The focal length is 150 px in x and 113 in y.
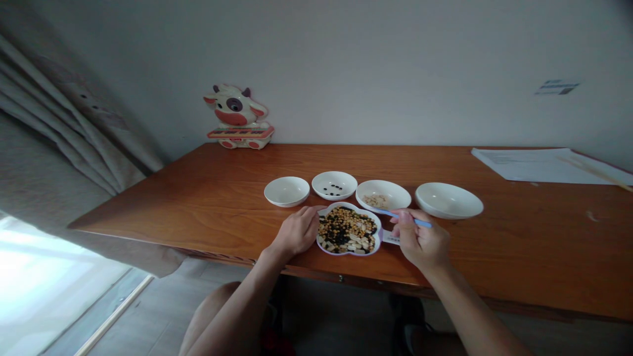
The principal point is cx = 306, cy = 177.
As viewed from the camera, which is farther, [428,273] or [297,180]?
[297,180]

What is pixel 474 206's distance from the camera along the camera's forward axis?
320 mm

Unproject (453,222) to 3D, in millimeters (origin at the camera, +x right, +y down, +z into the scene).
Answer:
(333, 135, 348)

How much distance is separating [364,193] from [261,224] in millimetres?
286

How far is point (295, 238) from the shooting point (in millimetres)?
285

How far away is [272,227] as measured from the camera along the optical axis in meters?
0.369

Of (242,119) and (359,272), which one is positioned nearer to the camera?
(359,272)

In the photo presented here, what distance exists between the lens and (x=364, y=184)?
40.0 centimetres

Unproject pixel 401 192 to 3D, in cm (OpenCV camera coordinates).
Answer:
(22.0, 4.7, 35.9)

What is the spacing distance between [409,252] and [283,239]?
212 mm

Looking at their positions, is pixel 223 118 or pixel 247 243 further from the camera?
pixel 223 118

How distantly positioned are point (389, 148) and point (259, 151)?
22.39 inches

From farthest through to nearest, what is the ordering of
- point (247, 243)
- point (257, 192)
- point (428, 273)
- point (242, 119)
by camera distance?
point (242, 119)
point (257, 192)
point (247, 243)
point (428, 273)

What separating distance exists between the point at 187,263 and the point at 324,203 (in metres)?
0.921

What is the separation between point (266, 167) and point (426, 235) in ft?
1.741

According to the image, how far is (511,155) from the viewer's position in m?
0.528

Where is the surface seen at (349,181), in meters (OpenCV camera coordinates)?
(0.114, 0.015, 0.420)

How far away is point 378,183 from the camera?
1.273ft

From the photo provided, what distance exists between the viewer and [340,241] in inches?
12.07

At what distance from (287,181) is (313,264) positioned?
256mm

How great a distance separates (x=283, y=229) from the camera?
31.7 cm

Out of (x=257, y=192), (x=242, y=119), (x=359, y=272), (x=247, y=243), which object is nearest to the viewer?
(x=359, y=272)

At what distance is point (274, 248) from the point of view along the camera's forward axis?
11.16 inches
